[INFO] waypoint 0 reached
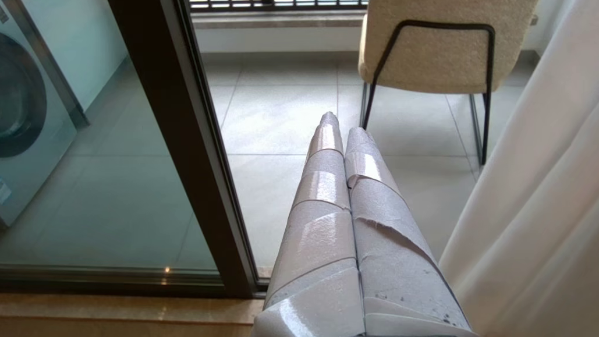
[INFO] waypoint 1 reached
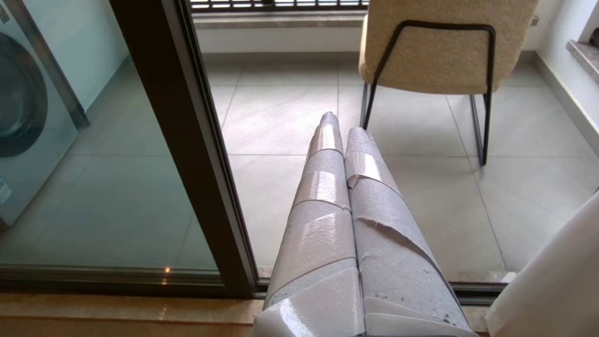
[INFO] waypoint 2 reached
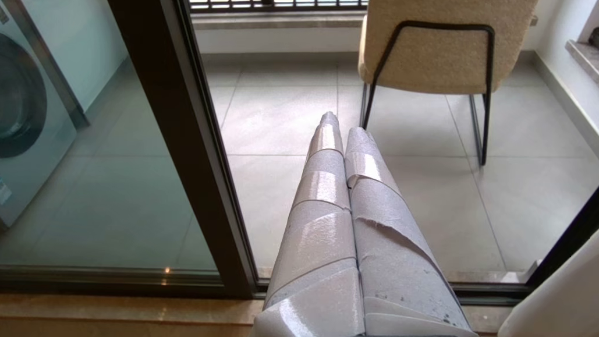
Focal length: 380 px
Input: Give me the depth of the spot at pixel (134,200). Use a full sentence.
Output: Relative to the camera, the spot at pixel (134,200) sits at a depth of 0.96 metres.
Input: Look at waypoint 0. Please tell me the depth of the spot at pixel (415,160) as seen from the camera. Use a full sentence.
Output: From the lens, the spot at pixel (415,160) is about 1.70 metres away.
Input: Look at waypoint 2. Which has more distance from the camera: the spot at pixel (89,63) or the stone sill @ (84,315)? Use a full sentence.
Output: Of the stone sill @ (84,315) and the spot at pixel (89,63), the more remote from the camera is the stone sill @ (84,315).
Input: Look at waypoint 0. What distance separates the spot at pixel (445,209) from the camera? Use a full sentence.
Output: In camera coordinates, the spot at pixel (445,209) has a depth of 1.50 metres.
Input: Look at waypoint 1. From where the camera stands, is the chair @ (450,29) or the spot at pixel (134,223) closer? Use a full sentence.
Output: Between the chair @ (450,29) and the spot at pixel (134,223), the one closer to the camera is the spot at pixel (134,223).
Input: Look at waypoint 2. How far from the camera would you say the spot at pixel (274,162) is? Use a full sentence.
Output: Looking through the camera, the spot at pixel (274,162) is about 1.77 metres away.
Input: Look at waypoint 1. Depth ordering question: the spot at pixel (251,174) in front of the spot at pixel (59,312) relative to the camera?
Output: No.
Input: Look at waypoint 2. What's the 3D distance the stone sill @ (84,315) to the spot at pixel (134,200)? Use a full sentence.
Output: As the crow flies, the stone sill @ (84,315) to the spot at pixel (134,200) is 0.59 metres.
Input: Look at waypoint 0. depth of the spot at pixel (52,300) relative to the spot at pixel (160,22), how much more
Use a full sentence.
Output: The depth offset of the spot at pixel (52,300) relative to the spot at pixel (160,22) is 0.69 metres.
